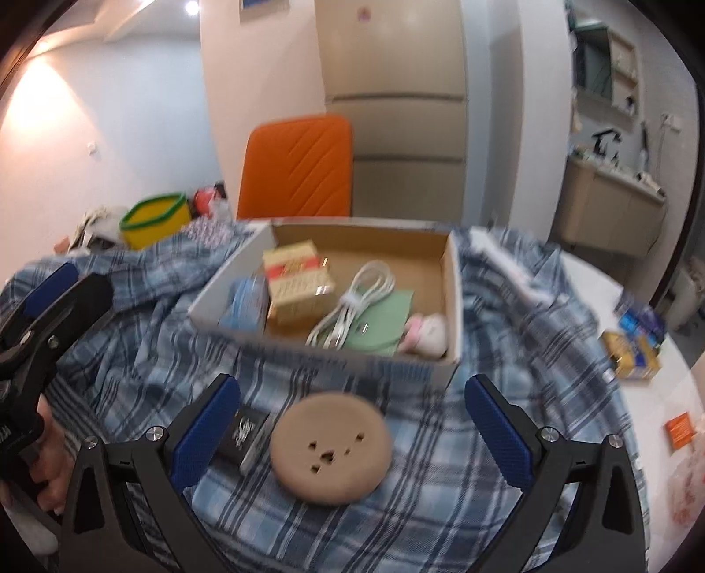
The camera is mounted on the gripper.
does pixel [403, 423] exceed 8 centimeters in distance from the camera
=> Yes
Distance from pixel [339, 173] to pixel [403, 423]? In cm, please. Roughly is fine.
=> 51
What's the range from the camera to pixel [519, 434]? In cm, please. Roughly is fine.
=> 6
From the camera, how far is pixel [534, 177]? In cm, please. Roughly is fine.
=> 87
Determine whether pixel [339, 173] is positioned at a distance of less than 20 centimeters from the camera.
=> No
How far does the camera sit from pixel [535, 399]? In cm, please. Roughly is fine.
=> 17
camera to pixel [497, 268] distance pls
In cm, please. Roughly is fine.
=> 27
